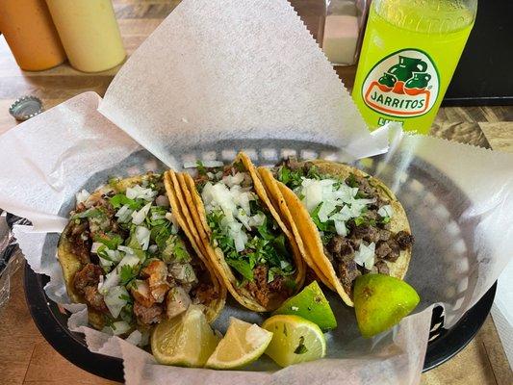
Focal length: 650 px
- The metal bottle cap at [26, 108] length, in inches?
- 1.2 inches
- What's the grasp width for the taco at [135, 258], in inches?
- 3.6 inches
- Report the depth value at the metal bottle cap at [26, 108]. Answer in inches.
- 24.6 inches
